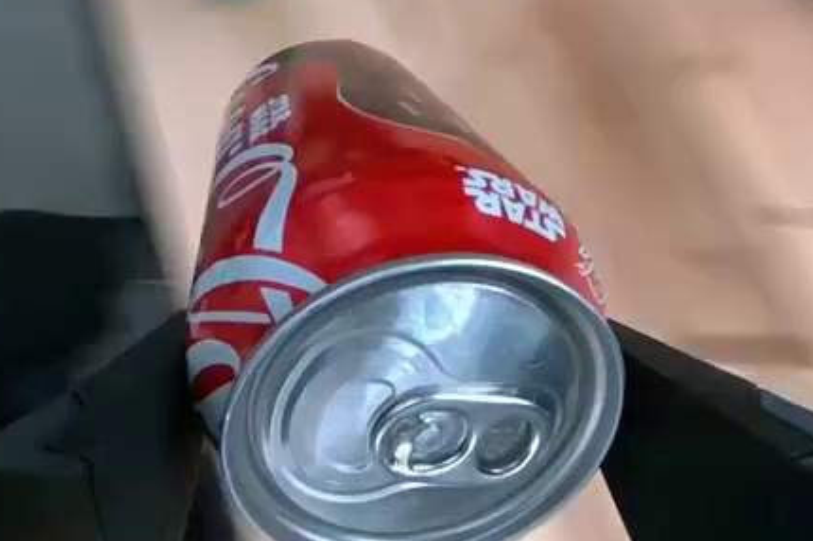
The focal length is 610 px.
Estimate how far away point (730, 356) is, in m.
0.366
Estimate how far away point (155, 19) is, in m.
0.507
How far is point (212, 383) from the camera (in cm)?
8.1
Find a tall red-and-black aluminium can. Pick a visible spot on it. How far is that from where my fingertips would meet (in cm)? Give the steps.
Where the fingertips would meet: pixel (407, 335), depth ≈ 10.9 cm
Tall red-and-black aluminium can: pixel (405, 360), depth ≈ 7.9 cm
Ahead = object depth − fingertip depth = 7.9 − 10.9 = -3.0 cm
Right of the fingertips ≈ -0.3 cm
Down from the fingertips ≈ -0.2 cm
Straight-line distance = √(ahead² + right² + down²) = √((-3.0)² + (-0.3)² + (-0.2)²) = 3.0 cm
